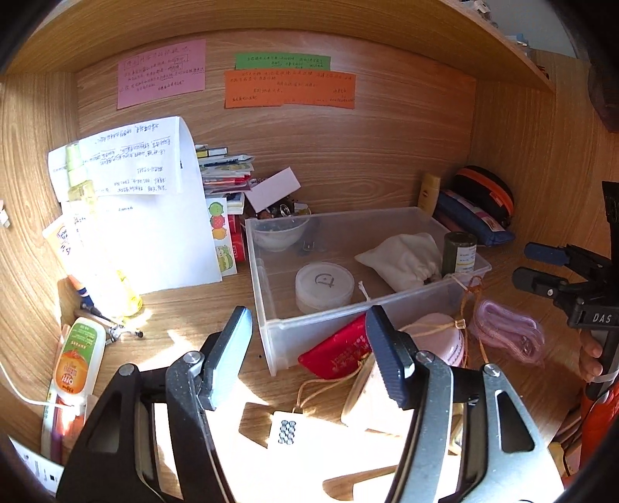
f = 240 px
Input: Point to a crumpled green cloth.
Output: I can't answer that: there isn't a crumpled green cloth in the photo.
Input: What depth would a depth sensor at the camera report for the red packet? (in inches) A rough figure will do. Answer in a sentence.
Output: The range from the camera to the red packet is 7 in.
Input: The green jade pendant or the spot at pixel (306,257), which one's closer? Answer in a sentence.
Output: No green jade pendant in view, so I can't say.
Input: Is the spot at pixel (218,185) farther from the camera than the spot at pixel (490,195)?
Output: no
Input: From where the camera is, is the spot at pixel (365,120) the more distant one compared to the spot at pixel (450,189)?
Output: no
